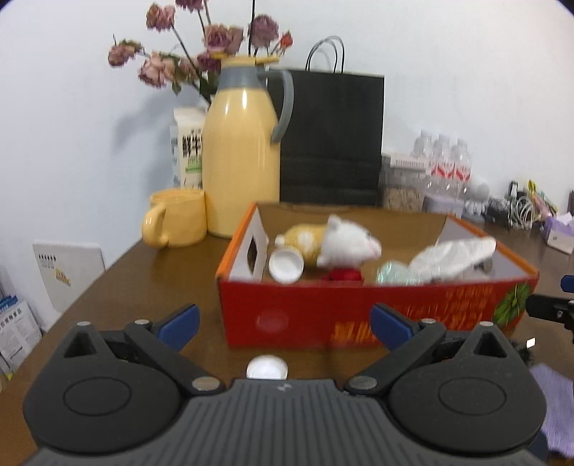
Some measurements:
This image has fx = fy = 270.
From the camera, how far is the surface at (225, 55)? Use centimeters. 38.7 centimeters
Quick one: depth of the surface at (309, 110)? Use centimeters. 51.7 centimeters
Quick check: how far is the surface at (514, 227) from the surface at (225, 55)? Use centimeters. 89.0 centimeters
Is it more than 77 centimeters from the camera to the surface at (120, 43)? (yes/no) no
